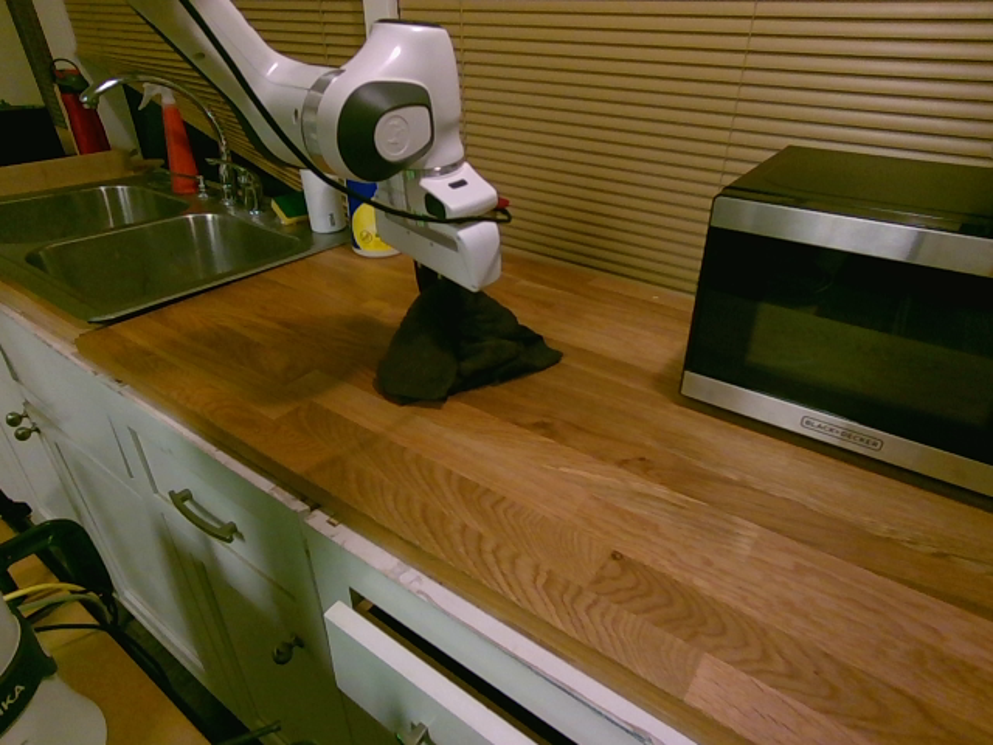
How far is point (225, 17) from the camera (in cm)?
50.8
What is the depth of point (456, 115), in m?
0.61
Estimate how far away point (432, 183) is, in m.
0.62
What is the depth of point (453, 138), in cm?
62.3
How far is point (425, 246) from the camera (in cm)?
69.1
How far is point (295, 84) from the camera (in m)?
0.54
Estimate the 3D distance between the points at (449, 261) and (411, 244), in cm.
7.2
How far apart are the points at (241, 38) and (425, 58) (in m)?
0.16
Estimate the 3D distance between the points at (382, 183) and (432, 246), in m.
0.12
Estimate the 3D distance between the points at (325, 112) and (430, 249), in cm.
20.0
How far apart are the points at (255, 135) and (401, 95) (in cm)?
15.7
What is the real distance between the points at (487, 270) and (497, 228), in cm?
4.4
